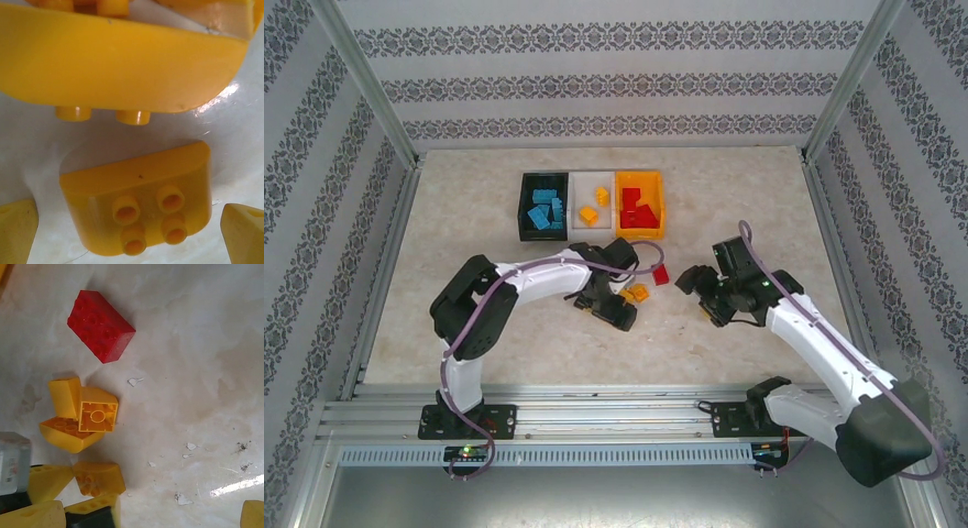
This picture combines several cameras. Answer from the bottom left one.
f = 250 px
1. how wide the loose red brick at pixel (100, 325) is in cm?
5.1
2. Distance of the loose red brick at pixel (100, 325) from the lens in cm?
18.6
